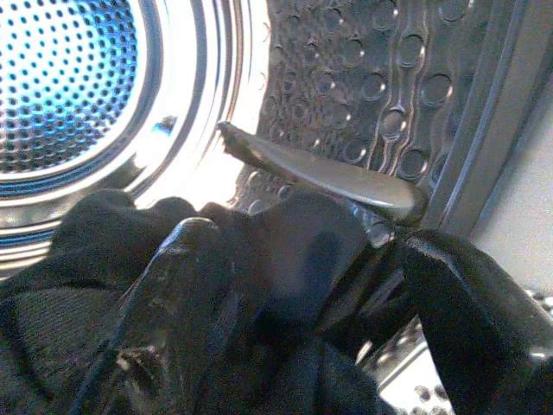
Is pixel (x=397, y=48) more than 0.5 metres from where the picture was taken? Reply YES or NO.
NO
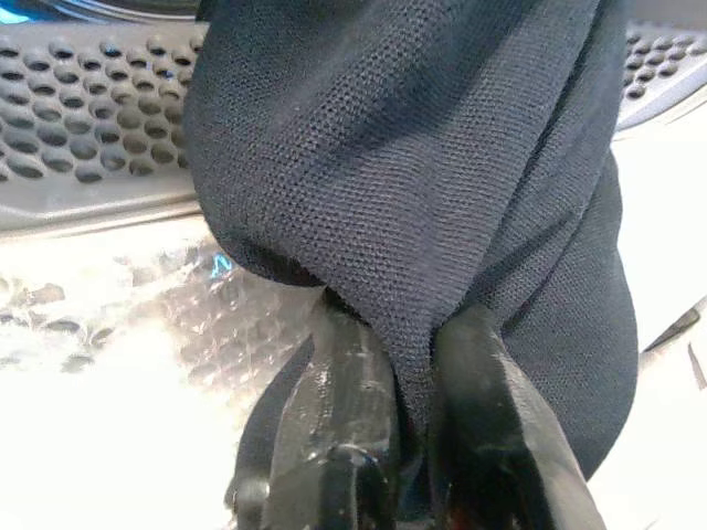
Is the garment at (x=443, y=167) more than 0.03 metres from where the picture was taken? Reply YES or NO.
YES
